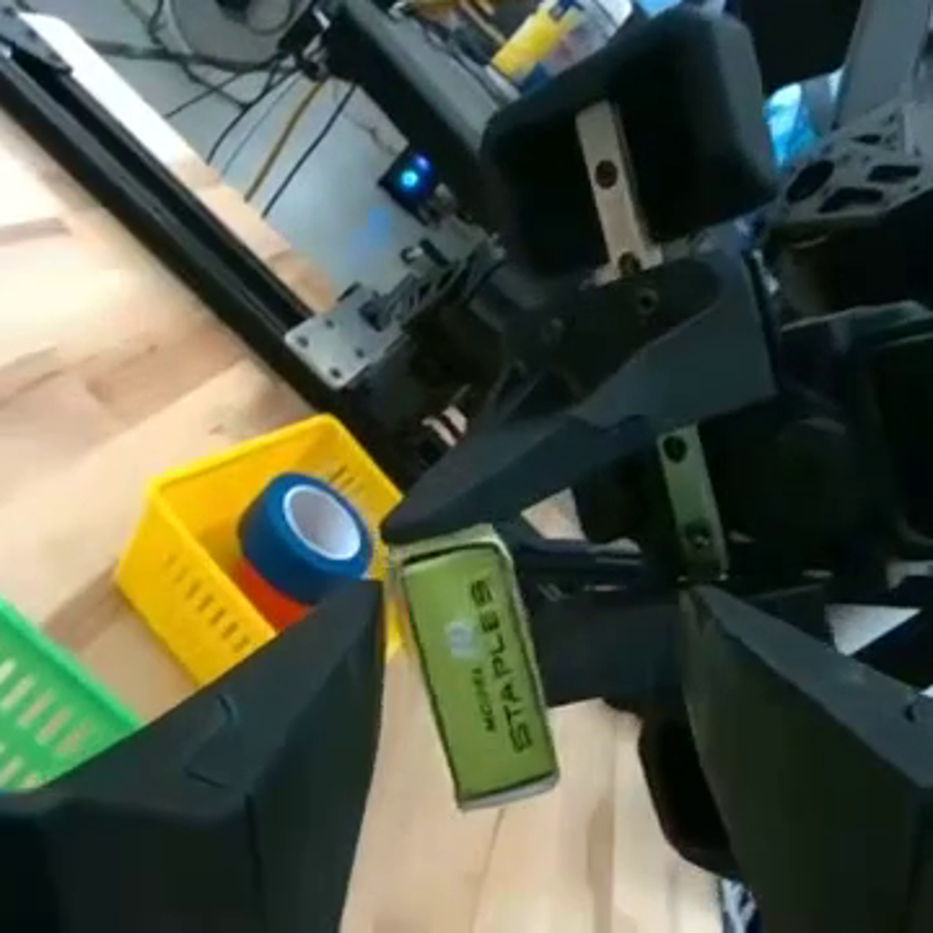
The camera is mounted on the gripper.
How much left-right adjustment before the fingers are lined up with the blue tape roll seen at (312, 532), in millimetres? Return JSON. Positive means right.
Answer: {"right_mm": -80}
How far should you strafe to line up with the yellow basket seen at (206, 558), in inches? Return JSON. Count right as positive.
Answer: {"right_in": -4.6}
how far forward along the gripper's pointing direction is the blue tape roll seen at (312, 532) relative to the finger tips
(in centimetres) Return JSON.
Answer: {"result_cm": 26.9}
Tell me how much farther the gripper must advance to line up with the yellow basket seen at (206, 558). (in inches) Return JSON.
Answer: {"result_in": 8.6}
